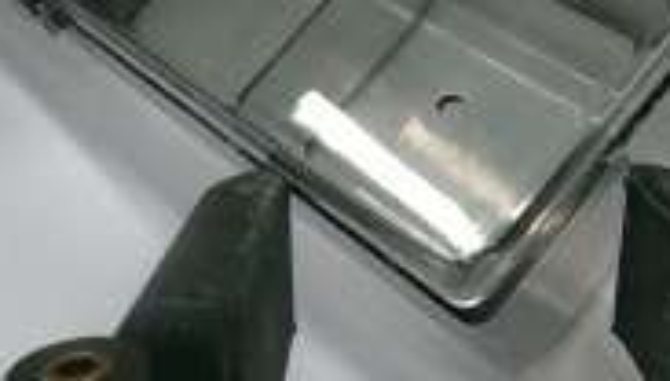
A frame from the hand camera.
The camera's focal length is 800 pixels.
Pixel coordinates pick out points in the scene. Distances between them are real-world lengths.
distance between the point at (181, 324) and the point at (155, 371):
0.5 cm
measured depth of the point at (155, 371):
7.1 cm
the point at (122, 86) vs the point at (525, 60) farther:
the point at (122, 86)
deeper of the point at (181, 324) and the point at (53, 12):
the point at (53, 12)
measured depth of the point at (118, 239):
16.5 cm
distance camera to the point at (477, 379):
12.9 cm
point-to-point distance the point at (477, 379)–the point at (53, 12):
9.0 cm
